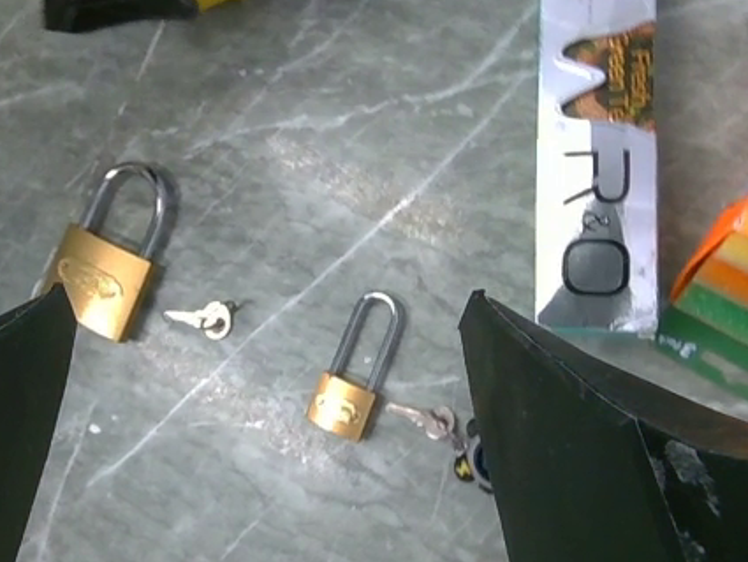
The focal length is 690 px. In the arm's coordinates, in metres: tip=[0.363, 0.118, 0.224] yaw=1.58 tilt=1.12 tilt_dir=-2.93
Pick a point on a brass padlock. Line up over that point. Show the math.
Brass padlock: at (340, 406)
Spot straight below the gripper: (446, 345)
Gap right in the image ~ -0.051 m
Gap up in the image ~ -0.029 m
Image right, in the arm's axes = (cos(yaw), sin(yaw)) = (cos(1.58), sin(1.58)) = (-0.009, 1.000)
Image up, in the arm's axes = (-sin(yaw), cos(yaw)) = (-1.000, -0.009)
Move = gap right * image right + gap up * image up = -0.051 * (-0.009, 1.000) + (-0.029) * (-1.000, -0.009) = (0.029, -0.051) m
Goal = tip + move = (0.363, 0.118) + (0.029, -0.051) = (0.392, 0.067) m
Distance to move = sqrt(0.029**2 + (-0.051)**2) = 0.059 m
Lined up before moving (within 0.02 m)? 0.059 >= 0.02, so no
